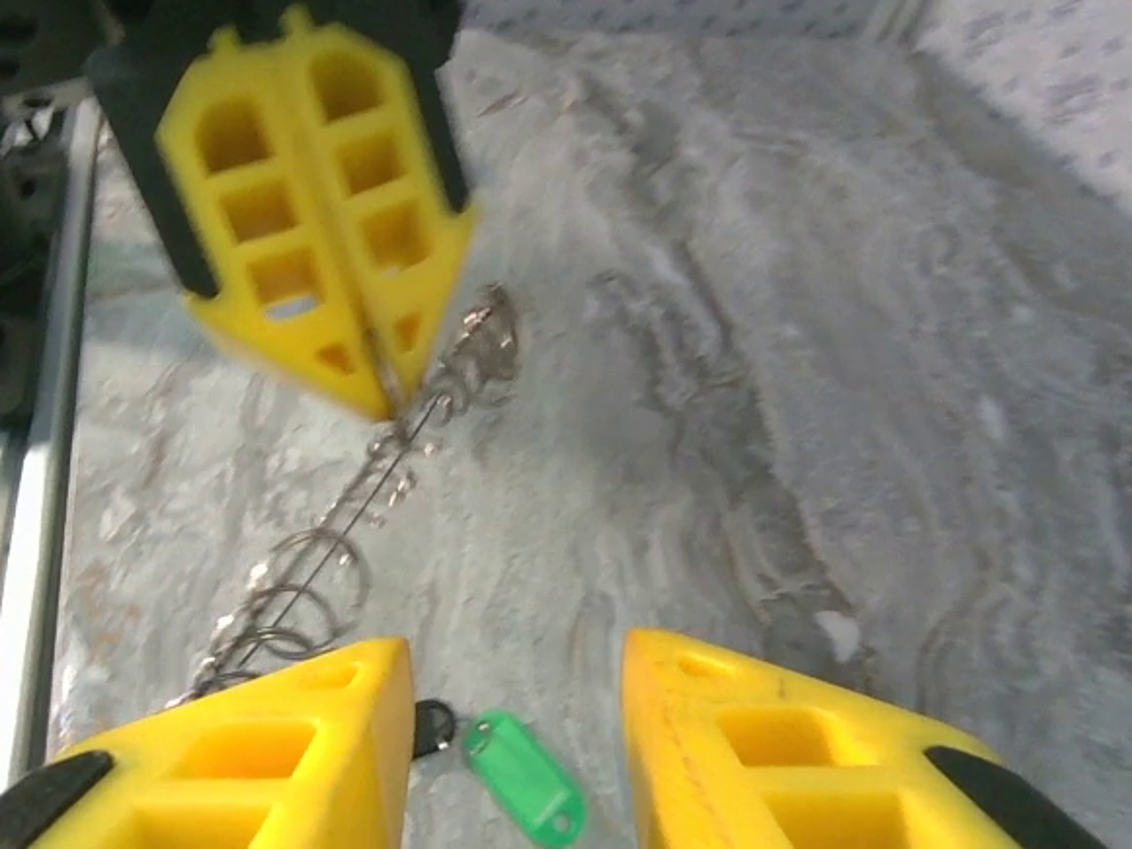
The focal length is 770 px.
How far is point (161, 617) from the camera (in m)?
0.27
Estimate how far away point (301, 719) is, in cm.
7.1
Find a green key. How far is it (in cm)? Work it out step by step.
Location: (510, 760)
Edge pixels: (498, 803), (551, 756)
Apparent size = √((551 − 498)² + (803 − 756)²) = 71 px
Actual size ≈ 2.3 cm
Depth = focal length × actual size / apparent size = 770 × 2.3 / 71 = 24.9 cm
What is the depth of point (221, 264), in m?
0.12
